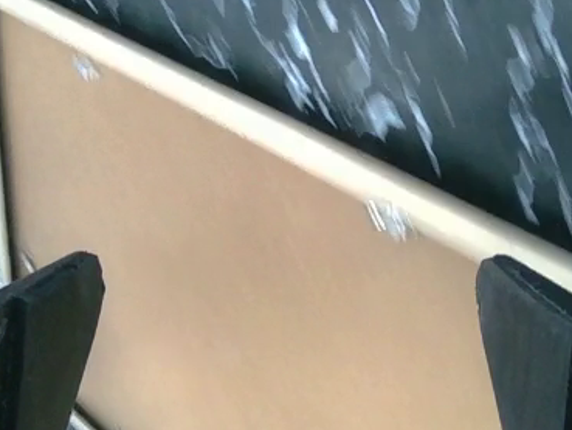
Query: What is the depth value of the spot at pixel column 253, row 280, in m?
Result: approximately 0.360 m
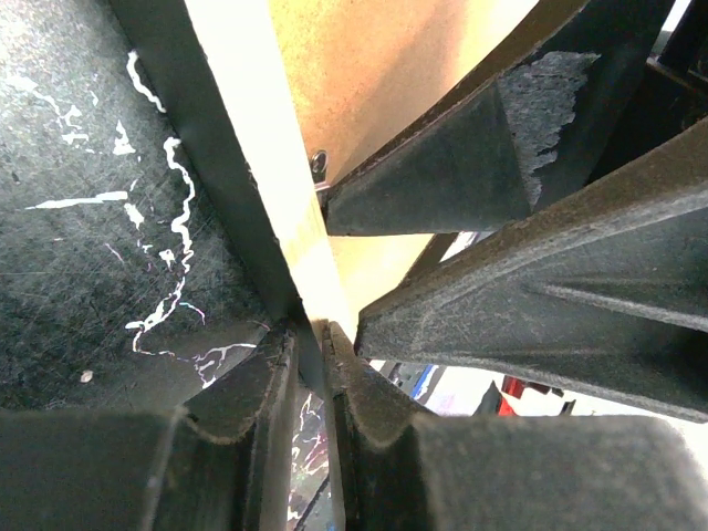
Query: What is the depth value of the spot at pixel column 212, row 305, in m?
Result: approximately 0.127 m
